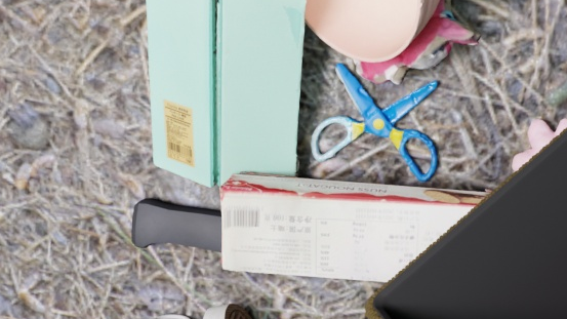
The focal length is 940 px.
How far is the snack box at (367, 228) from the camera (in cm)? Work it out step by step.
Opposite edges: (219, 187), (475, 205)
Real span across the line of sight ~ 21.1 cm
Span in the image = sqrt((475 - 219)**2 + (205 - 187)**2) = 257 px
Depth = focal length * real span / span in the image = 940 * 21.1 / 257 = 77.2 cm
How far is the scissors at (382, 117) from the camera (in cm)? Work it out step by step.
Opposite edges: (312, 134), (438, 157)
Real span across the line of sight ~ 11.0 cm
Span in the image = sqrt((438 - 312)**2 + (157 - 134)**2) = 128 px
Depth = focal length * real span / span in the image = 940 * 11.0 / 128 = 80.8 cm
